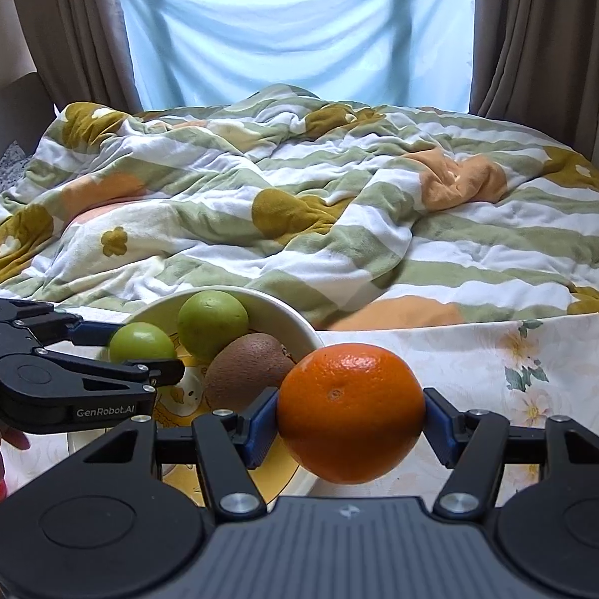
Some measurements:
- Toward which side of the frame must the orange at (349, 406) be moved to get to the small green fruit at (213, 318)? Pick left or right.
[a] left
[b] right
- [a]
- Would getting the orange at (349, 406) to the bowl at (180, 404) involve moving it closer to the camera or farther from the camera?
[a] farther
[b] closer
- [a]
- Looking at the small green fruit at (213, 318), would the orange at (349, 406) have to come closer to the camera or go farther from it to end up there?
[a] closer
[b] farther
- [b]
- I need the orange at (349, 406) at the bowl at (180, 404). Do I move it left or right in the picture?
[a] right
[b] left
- [b]
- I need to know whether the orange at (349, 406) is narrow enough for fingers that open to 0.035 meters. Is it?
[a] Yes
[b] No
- [b]
